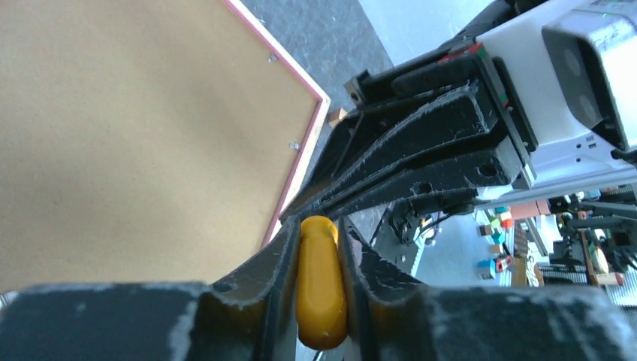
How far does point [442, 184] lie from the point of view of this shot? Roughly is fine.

166 millimeters

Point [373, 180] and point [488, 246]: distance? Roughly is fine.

898 millimeters

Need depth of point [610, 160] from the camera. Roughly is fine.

402 millimeters

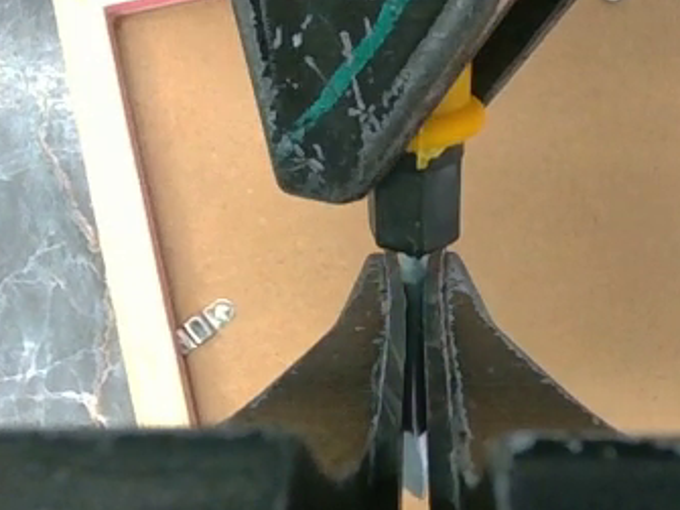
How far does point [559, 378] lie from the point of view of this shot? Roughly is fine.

284 millimeters

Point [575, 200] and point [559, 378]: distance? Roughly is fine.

59 millimeters

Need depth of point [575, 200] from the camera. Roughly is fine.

287 millimeters

